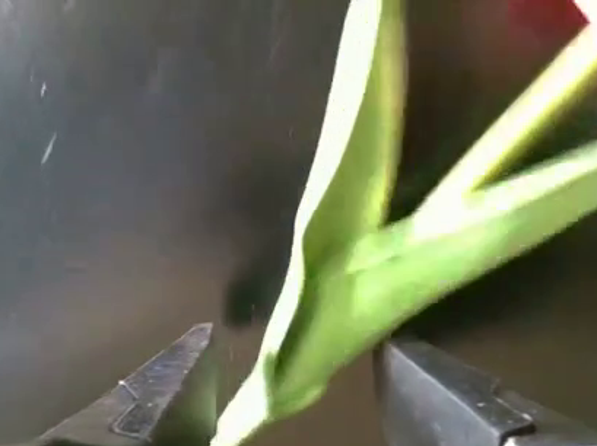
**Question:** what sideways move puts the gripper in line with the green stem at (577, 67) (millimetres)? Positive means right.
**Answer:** +42

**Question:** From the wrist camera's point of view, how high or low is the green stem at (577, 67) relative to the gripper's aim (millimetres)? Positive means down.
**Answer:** -59

